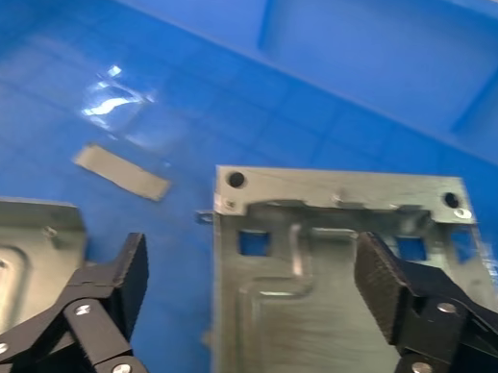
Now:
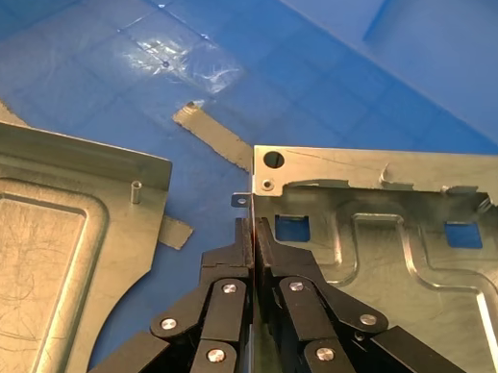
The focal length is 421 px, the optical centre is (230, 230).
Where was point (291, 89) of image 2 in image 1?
[191, 110]
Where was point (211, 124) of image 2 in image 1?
[113, 160]
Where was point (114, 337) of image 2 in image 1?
out of view
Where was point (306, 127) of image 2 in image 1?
[207, 144]
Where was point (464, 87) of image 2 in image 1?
[356, 77]
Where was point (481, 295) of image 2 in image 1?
hidden
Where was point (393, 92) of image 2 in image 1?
[293, 93]
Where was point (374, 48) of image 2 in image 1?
[268, 54]
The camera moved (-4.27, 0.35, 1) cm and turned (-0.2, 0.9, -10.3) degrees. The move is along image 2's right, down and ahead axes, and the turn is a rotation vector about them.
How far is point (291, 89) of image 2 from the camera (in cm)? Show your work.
Match in image 1: (191, 110)
Lens distortion: small
With the camera's turn undone = (191, 110) rotated by (0.2, -0.9, 10.3) degrees = (207, 103)
Shift in x = 207 - 291 = -84 px
Pixels from centre = 207 - 230 = -23 px
Depth = (focal length * move right - pixels from centre * move ahead) / shift = (421 * (-4.27) - (-23) * 1) / (-84) = (-1797.67 - (-23)) / (-84) = -1774.67 / (-84) = 21.1 cm
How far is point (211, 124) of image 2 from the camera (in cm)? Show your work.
Match in image 1: (113, 160)
Lens distortion: small
With the camera's turn undone = (113, 160) rotated by (0.2, -0.9, 10.3) degrees = (120, 138)
Shift in x = 120 - 211 = -91 px
Pixels from centre = 120 - 230 = -110 px
Depth = (focal length * move right - pixels from centre * move ahead) / shift = (421 * (-4.27) - (-110) * 1) / (-91) = (-1797.67 - (-110)) / (-91) = -1687.67 / (-91) = 18.5 cm
